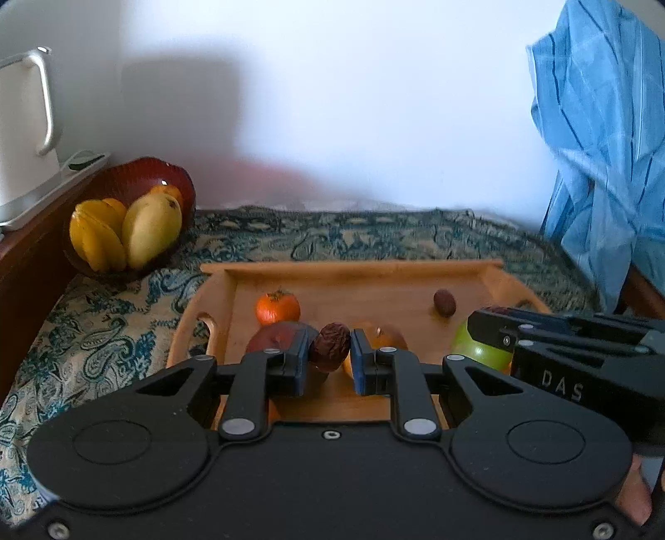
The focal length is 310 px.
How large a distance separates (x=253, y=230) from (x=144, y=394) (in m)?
0.421

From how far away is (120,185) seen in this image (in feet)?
1.331

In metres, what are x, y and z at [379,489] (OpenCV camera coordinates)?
(0.008, 0.039, 0.043)

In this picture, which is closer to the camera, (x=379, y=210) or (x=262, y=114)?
(x=262, y=114)

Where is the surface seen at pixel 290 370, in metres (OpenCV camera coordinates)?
(-0.014, 0.036, 0.099)

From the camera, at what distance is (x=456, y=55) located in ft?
1.493

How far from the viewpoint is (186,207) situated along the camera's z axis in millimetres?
408

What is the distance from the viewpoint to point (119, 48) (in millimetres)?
385

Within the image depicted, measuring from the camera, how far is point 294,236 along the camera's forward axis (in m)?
0.457

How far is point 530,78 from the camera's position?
18.20 inches

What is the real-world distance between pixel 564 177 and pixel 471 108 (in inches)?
10.67

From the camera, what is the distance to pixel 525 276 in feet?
1.315

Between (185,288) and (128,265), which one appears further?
(128,265)

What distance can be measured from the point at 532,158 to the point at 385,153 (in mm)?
356

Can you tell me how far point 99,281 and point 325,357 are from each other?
14.72 inches

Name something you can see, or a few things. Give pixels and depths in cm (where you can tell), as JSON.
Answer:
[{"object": "patterned cloth", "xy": [103, 332], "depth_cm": 26.8}, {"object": "green apple", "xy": [479, 347]}, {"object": "dark red bowl", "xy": [137, 182], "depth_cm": 41.5}, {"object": "dark purple fruit", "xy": [276, 336], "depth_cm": 22.1}, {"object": "wooden tray", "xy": [352, 274], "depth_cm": 35.1}, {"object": "wrinkled brown date", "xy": [329, 347], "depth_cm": 13.9}]

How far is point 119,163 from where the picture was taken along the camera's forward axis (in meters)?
0.519
